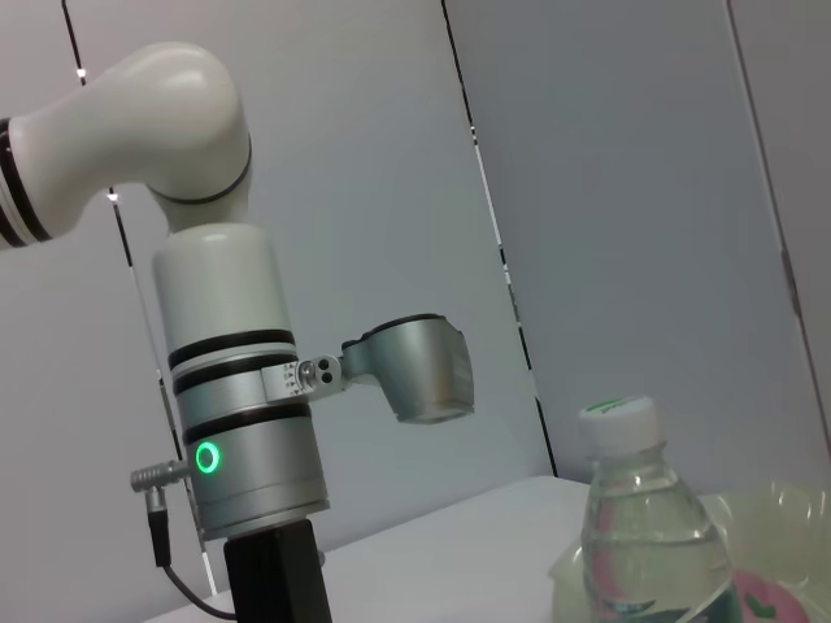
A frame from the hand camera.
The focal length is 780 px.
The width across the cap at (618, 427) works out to 3.2 centimeters.
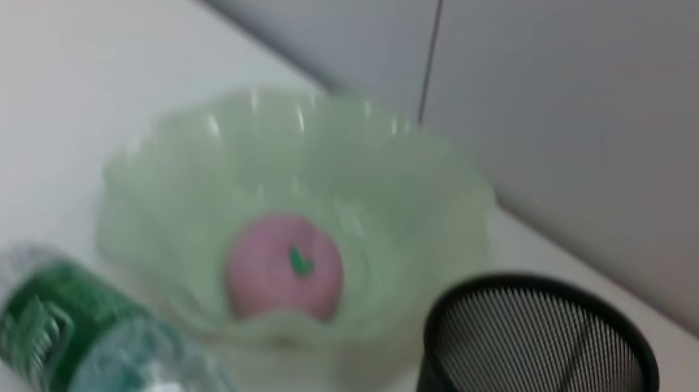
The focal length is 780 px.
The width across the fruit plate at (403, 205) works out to 21.0 centimeters.
